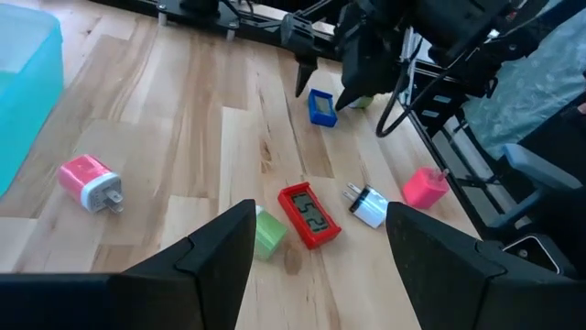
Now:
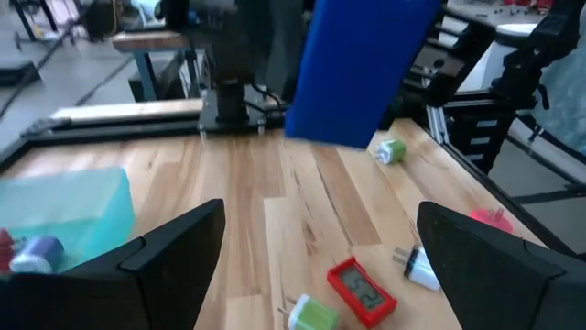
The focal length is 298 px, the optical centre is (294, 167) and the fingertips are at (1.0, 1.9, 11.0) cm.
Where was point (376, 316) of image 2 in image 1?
[320, 239]
